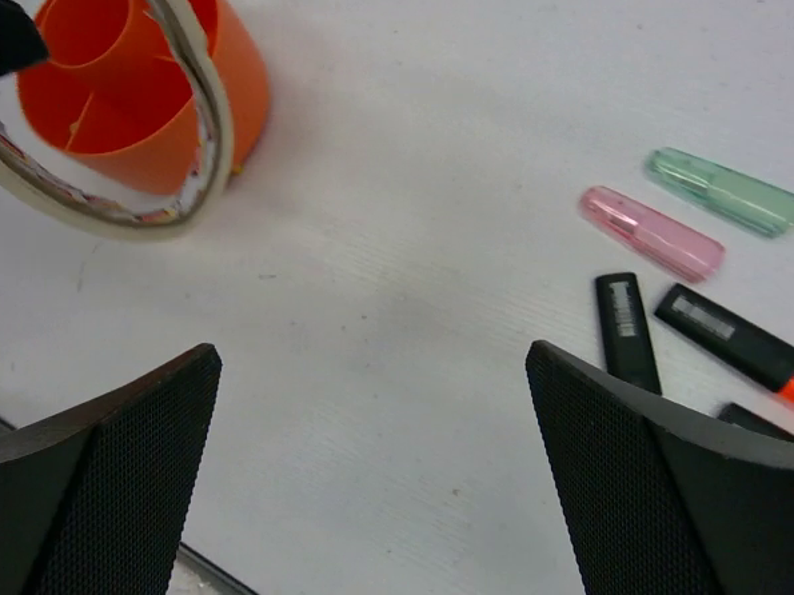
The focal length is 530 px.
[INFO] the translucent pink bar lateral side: Right
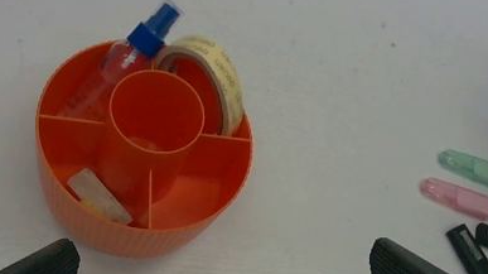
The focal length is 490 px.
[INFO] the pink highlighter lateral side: Right
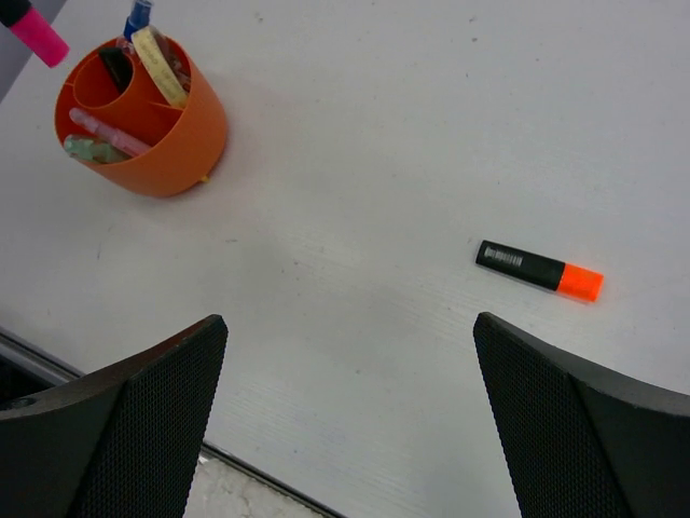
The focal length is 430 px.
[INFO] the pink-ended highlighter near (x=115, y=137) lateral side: Left
